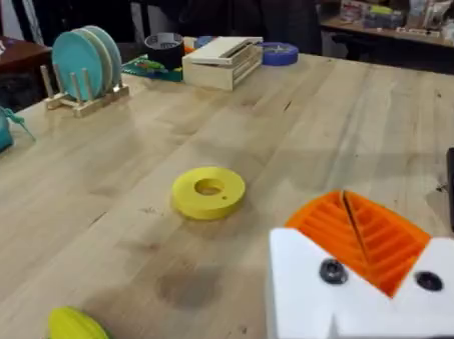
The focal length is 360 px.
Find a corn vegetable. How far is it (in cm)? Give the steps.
Position in the image: (81, 335)
Edges: (48, 333), (109, 333)
Apparent size = 109 - 48 = 61 px
True size ≈ 5.0 cm
Distance = focal length · true size / apparent size = 360 · 5.0 / 61 = 29.5 cm
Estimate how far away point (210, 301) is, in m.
0.335
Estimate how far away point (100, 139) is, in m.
0.575
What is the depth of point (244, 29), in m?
1.850
